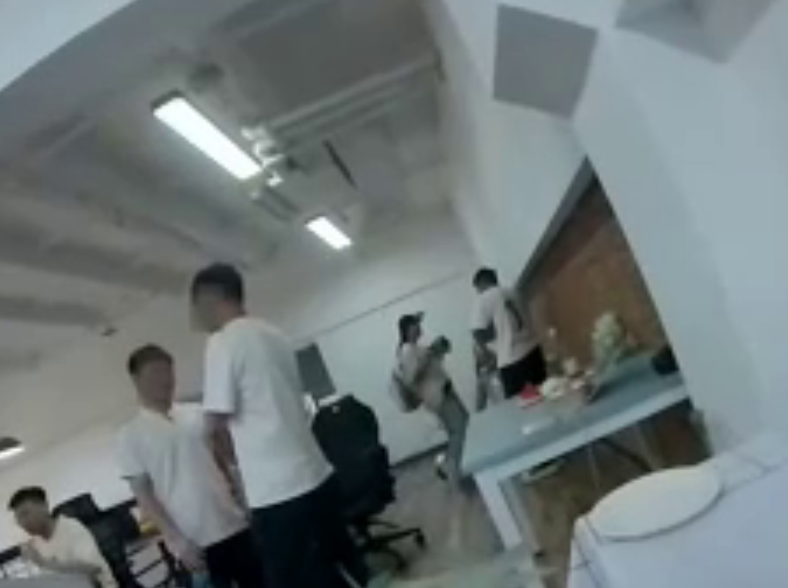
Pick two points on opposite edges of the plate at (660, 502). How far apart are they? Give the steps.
Physical size ~ 15.6 cm
Opposite edges: (589, 522), (721, 484)
Size in the image = sqrt((721 - 589)**2 + (522 - 484)**2) = 137 px
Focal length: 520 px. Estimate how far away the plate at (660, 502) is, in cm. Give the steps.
Distance from the camera = focal length * physical size / size in the image = 520 * 15.6 / 137 = 59.2 cm
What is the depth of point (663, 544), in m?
0.487
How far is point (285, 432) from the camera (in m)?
1.770
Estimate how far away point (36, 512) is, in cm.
226.4
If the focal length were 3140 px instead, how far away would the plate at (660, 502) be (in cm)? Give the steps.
Distance from the camera = focal length * physical size / size in the image = 3140 * 15.6 / 137 = 357.5 cm
